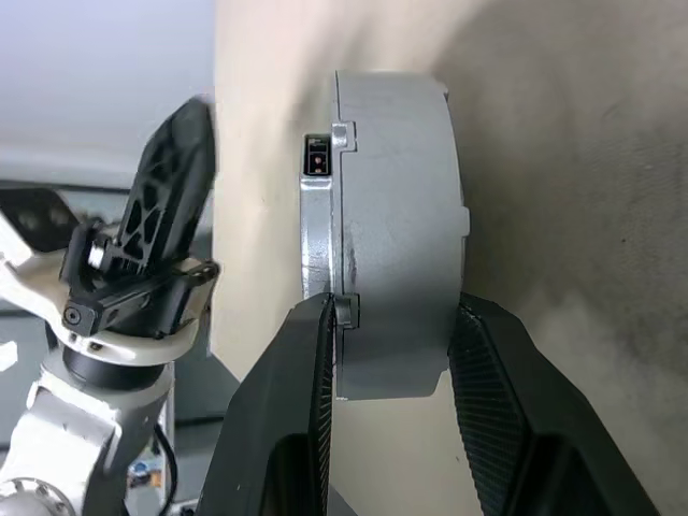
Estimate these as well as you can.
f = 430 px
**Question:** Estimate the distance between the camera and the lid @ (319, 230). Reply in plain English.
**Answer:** Around 9.4 cm.

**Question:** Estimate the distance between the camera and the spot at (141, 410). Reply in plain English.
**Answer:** Around 20.5 cm.

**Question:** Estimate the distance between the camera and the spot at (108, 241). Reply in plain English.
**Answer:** Around 16.8 cm.

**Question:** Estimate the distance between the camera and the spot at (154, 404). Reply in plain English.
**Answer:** Around 21.1 cm.

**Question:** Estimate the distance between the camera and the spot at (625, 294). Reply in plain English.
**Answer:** Around 8.8 cm.

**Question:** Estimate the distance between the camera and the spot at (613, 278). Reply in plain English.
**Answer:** Around 9.1 cm.

